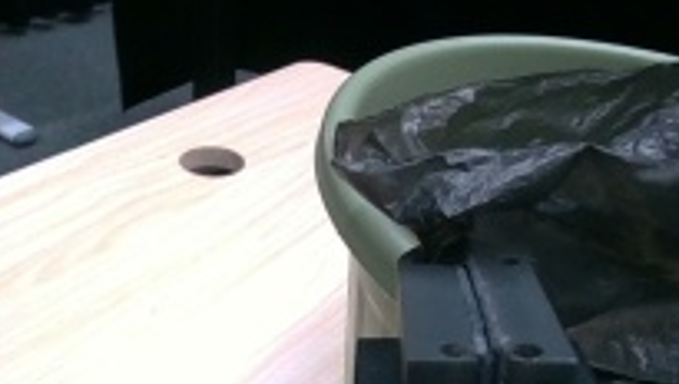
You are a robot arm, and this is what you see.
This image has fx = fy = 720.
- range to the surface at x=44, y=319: 40.2 cm
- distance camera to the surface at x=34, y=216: 48.6 cm
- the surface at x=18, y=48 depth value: 240.5 cm
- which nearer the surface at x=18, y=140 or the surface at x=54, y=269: The surface at x=54, y=269
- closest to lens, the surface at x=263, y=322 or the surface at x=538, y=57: The surface at x=538, y=57
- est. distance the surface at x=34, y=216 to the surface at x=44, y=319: 10.6 cm
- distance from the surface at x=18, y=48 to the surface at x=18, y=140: 67.2 cm
